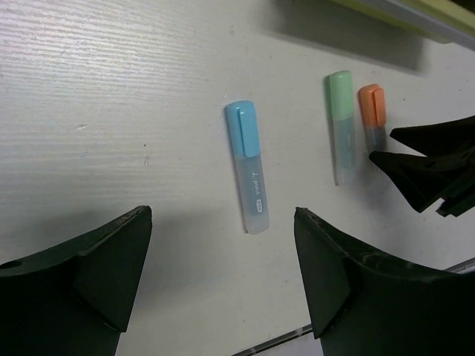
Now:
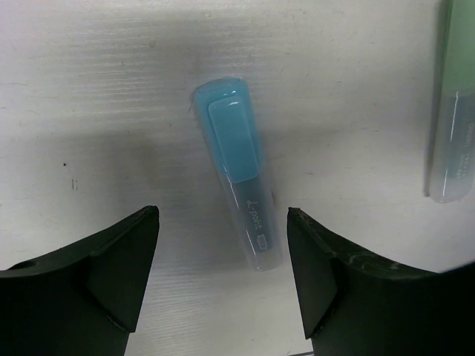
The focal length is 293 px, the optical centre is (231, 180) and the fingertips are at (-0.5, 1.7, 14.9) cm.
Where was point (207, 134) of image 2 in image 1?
[234, 128]
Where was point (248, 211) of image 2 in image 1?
[252, 180]
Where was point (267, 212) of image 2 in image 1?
[263, 181]
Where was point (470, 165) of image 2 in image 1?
[353, 159]
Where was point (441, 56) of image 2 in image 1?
[328, 103]
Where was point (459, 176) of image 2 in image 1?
[349, 165]
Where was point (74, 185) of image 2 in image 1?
[146, 161]
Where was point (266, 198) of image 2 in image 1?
[262, 171]
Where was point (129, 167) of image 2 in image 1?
[182, 151]
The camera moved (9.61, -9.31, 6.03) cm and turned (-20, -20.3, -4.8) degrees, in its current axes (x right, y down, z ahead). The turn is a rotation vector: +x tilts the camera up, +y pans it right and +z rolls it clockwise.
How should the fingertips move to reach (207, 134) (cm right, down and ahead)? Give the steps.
In image 1: (234, 128)
Lens distortion: small
Without the rotation = (234, 128) rotated by (20, 20.3, 4.8) degrees = (363, 5)
Parallax in x = 363 - 207 = 156 px
Pixels from centre = 363 - 231 = 132 px
Depth = (focal length * move right - pixels from centre * move ahead) / parallax = (293 * 9.61 - 132 * 6.03) / 156 = (2815.73 - 795.96) / 156 = 2019.77 / 156 = 12.9 cm
Right of the camera = (x - centre x) * depth / focal length = (207 - 231) * 12.9 / 293 = -1.1 cm
Down from the camera = (y - centre y) * depth / focal length = (134 - 180) * 12.9 / 293 = -2.0 cm
Offset = (right, down, depth) - fingertips = (-1.1, -2.0, 12.9) - (-0.5, 1.7, 14.9) = (-0.6, -3.7, -2.0) cm
Between the fingers? no
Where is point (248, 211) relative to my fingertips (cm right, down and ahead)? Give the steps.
In image 1: (252, 180)
Lens distortion: small
Without the rotation = (252, 180) rotated by (20, 20.3, 4.8) degrees = (375, 74)
Parallax in y = 74 - 211 = -137 px
Pixels from centre = 74 - 180 = -106 px
Depth = (focal length * move down - pixels from centre * move ahead) / parallax = (293 * (-9.31) - (-106) * 6.03) / (-137) = (-2727.83 - (-639.18)) / (-137) = -2088.65 / (-137) = 15.2 cm
Right of the camera = (x - centre x) * depth / focal length = (248 - 231) * 15.2 / 293 = 0.9 cm
Down from the camera = (y - centre y) * depth / focal length = (211 - 180) * 15.2 / 293 = 1.6 cm
Offset = (right, down, depth) - fingertips = (0.9, 1.6, 15.2) - (-0.5, 1.7, 14.9) = (1.4, -0.1, 0.3) cm
Between the fingers? yes
